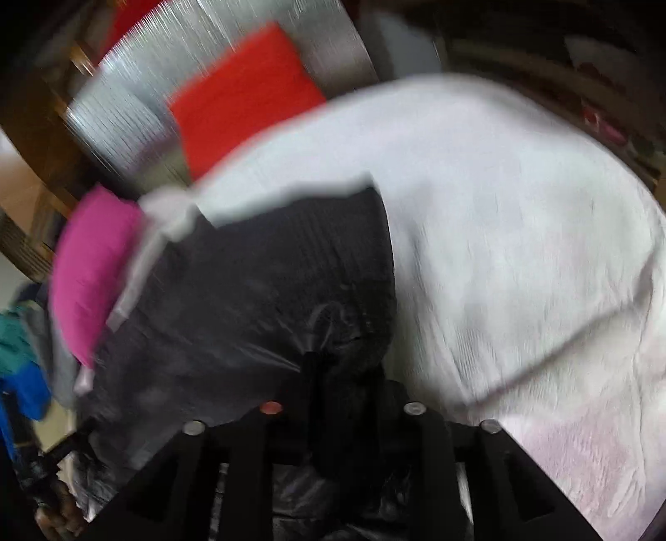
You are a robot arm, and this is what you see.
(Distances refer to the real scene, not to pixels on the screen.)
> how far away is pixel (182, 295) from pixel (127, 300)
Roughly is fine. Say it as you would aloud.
twenty-seven centimetres
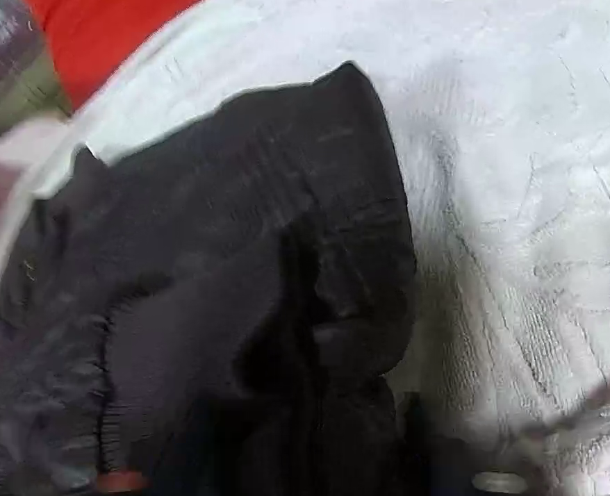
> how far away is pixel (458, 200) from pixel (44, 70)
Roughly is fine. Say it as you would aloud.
ninety-six centimetres
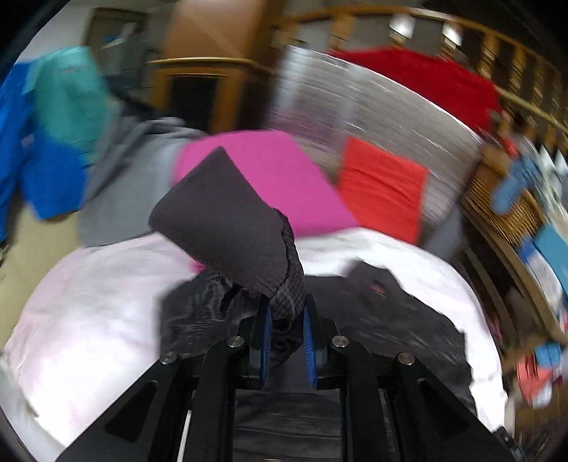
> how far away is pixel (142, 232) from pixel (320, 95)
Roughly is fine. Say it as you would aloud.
eighty-four centimetres
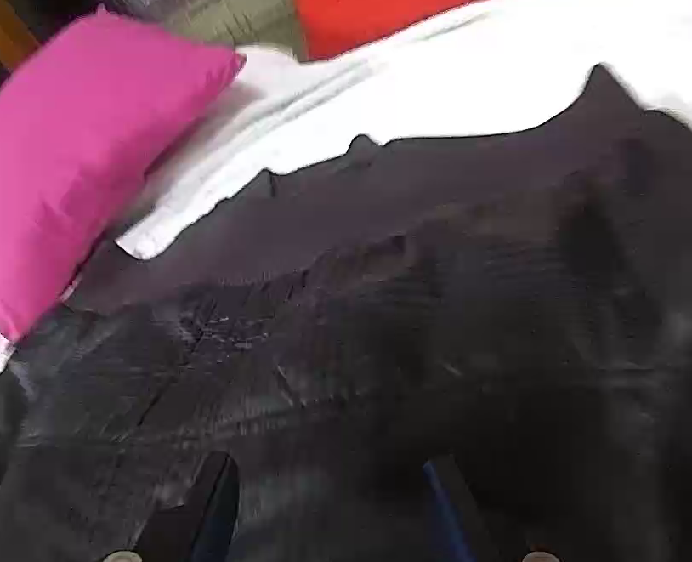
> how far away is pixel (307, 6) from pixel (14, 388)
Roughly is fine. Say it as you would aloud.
sixty-one centimetres
